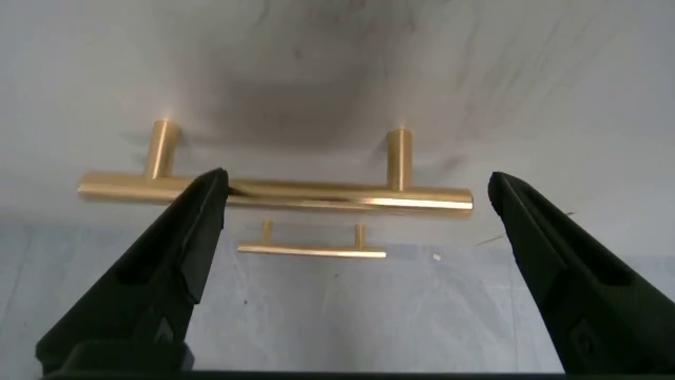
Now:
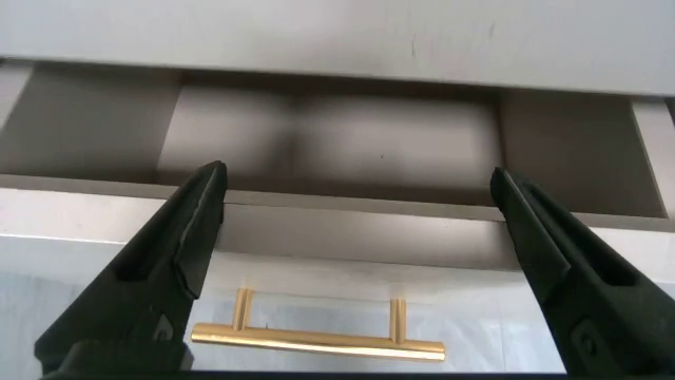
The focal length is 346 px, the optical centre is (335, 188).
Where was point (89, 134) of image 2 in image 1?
out of view
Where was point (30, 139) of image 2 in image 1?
out of view
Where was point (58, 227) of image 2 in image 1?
out of view
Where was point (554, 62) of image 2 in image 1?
out of view
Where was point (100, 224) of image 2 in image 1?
out of view
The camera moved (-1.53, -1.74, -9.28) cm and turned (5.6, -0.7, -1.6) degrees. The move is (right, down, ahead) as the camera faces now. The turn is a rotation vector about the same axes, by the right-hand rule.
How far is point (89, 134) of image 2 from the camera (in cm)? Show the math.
Same point in image 1: out of view, so can't triangulate
Depth by eye: about 21.2 cm
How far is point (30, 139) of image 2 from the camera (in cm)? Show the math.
Same point in image 1: out of view, so can't triangulate
Depth by eye: about 17.3 cm
